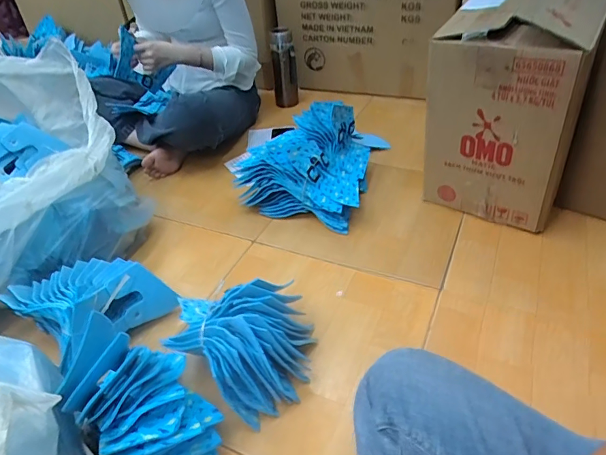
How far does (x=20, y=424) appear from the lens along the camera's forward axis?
0.44m

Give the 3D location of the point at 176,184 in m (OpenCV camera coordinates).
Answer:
(-0.324, -0.109, 1.117)

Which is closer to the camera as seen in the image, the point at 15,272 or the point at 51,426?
the point at 51,426

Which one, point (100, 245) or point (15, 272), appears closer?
point (15, 272)

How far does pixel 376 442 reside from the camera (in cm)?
44.3

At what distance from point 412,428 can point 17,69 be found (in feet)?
3.62

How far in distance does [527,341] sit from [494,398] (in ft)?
0.95

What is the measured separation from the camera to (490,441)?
0.41 metres

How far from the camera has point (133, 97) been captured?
4.478 feet

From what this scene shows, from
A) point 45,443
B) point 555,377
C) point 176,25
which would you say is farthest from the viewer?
point 176,25

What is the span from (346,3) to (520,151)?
928mm

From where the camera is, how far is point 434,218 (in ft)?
3.15

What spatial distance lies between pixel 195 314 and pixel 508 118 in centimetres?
63.2

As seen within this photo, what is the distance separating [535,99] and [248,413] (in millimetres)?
672

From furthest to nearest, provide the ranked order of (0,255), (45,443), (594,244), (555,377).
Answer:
(594,244)
(0,255)
(555,377)
(45,443)

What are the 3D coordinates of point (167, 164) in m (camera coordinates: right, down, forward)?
(-0.370, -0.172, 1.184)

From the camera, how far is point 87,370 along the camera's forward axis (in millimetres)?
533

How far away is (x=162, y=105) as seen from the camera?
1.29 m

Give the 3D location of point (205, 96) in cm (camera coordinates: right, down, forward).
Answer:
(-25.2, -33.8, 112.2)

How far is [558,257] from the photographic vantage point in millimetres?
833

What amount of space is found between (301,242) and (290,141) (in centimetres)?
23.8

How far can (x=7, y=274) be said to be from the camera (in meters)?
0.73

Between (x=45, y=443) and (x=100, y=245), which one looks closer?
(x=45, y=443)
